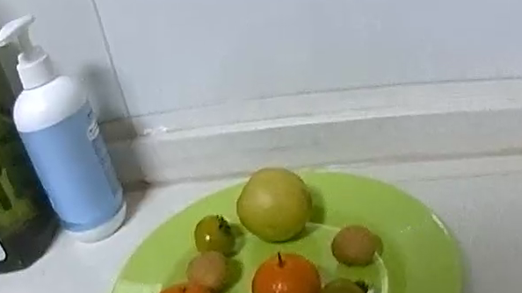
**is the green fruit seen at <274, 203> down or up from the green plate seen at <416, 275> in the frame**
up

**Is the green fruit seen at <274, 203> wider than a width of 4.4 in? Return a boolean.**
False

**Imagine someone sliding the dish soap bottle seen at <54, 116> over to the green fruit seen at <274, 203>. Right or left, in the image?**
right

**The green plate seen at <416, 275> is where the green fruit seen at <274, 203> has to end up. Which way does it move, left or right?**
right

